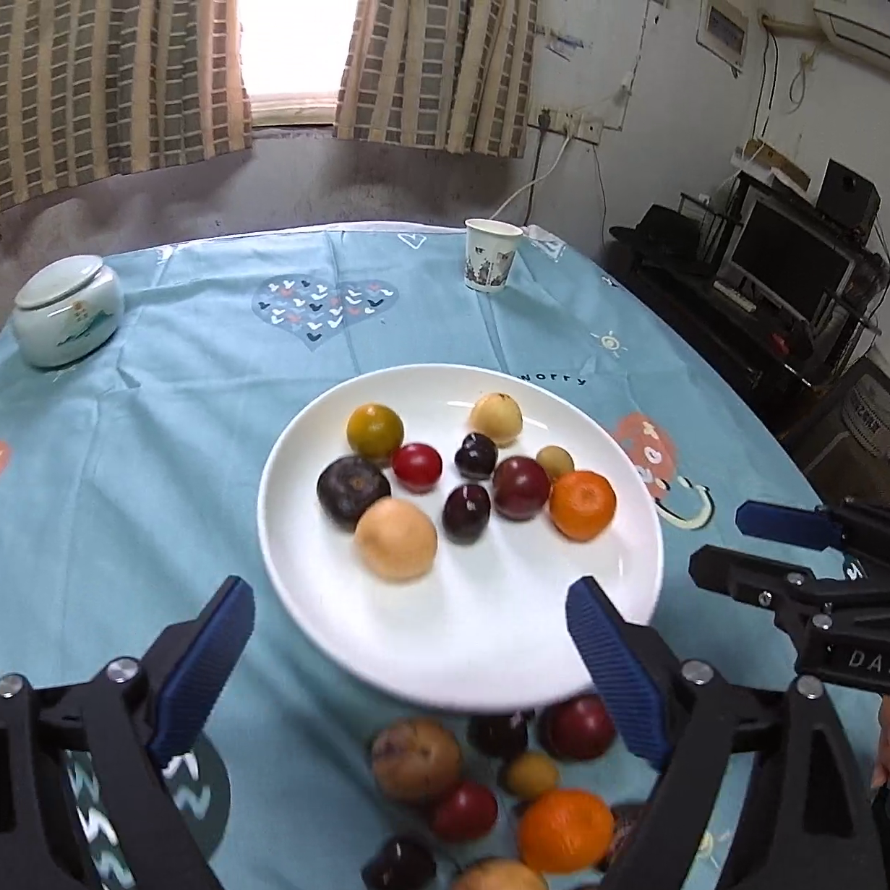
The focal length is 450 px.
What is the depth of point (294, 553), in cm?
23.9
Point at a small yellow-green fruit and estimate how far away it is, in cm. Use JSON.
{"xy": [555, 461], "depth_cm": 29.8}
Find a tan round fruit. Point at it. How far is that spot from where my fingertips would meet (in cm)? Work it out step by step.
Where the fingertips would meet: at (407, 574), depth ≈ 13.1 cm
Tan round fruit: at (395, 539), depth ≈ 23.7 cm
Ahead = object depth - fingertip depth = 23.7 - 13.1 = 10.6 cm
Right of the fingertips ≈ -0.7 cm
Down from the fingertips ≈ 0.9 cm
Total distance = √(ahead² + right² + down²) = √(10.6² + (-0.7)² + 0.9²) = 10.7 cm
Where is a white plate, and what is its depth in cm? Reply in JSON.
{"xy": [481, 651], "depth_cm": 22.6}
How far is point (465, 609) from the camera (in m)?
0.24
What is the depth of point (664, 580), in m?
0.27
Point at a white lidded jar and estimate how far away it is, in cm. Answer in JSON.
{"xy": [67, 313], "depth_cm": 32.4}
